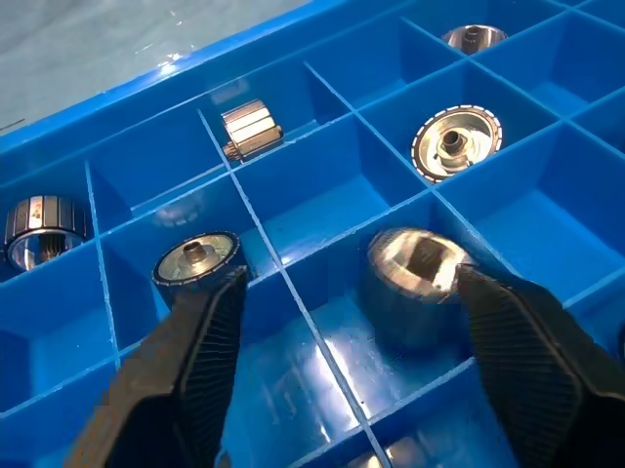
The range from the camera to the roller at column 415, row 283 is 0.12m.
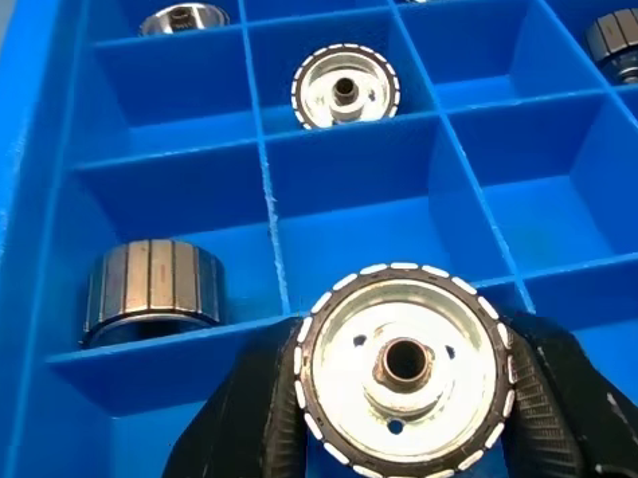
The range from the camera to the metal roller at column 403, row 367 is 0.09m.
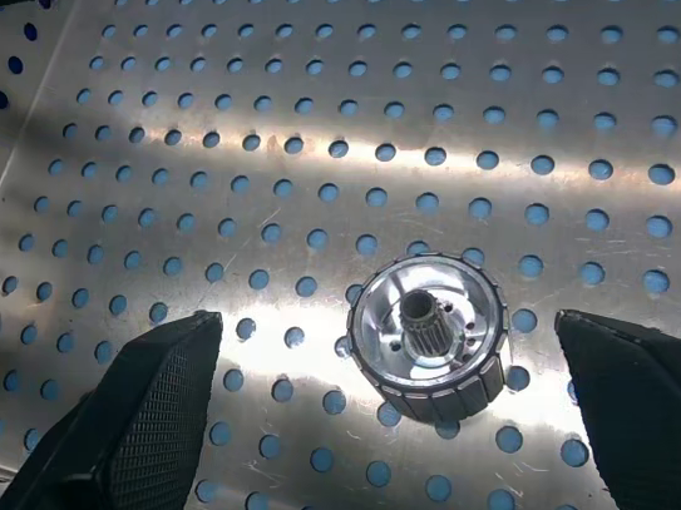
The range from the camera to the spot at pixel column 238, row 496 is 0.17m.
